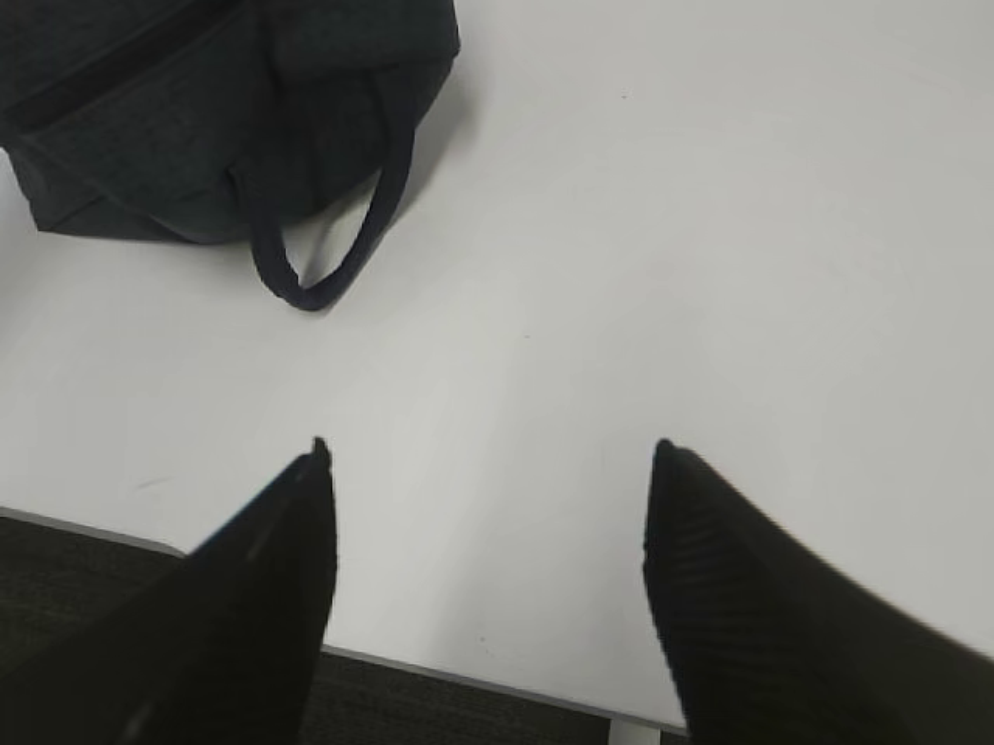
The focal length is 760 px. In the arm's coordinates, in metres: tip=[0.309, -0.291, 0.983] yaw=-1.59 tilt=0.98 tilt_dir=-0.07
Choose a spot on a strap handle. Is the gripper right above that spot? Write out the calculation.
Strap handle: at (392, 84)
Going straight down, the gripper lands at: (448, 696)
Gap right in the picture ≈ -0.034 m
Gap up in the picture ≈ 0.276 m
Picture right, in the arm's axes = (cos(yaw), sin(yaw)) = (cos(-1.59), sin(-1.59)) = (-0.019, -1.000)
Picture up, in the arm's axes = (-sin(yaw), cos(yaw)) = (1.000, -0.019)
Move = gap right * picture right + gap up * picture up = -0.034 * (-0.019, -1.000) + 0.276 * (1.000, -0.019) = (0.277, 0.029) m
Goal = tip + move = (0.309, -0.291) + (0.277, 0.029) = (0.586, -0.262) m
Length of the move = sqrt(0.277^2 + 0.029^2) = 0.279 m
Lined up (within 0.02 m)? 0.279 >= 0.02, so no
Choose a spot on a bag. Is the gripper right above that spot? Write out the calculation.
Bag: at (163, 120)
Going straight down, the gripper lands at: (448, 696)
Gap right in the picture ≈ -0.123 m
Gap up in the picture ≈ 0.207 m
Picture right, in the arm's axes = (cos(yaw), sin(yaw)) = (cos(-1.59), sin(-1.59)) = (-0.019, -1.000)
Picture up, in the arm's axes = (-sin(yaw), cos(yaw)) = (1.000, -0.019)
Move = gap right * picture right + gap up * picture up = -0.123 * (-0.019, -1.000) + 0.207 * (1.000, -0.019) = (0.209, 0.119) m
Goal = tip + move = (0.309, -0.291) + (0.209, 0.119) = (0.518, -0.172) m
Length of the move = sqrt(0.209^2 + 0.119^2) = 0.241 m
Lined up (within 0.02 m)? 0.241 >= 0.02, so no
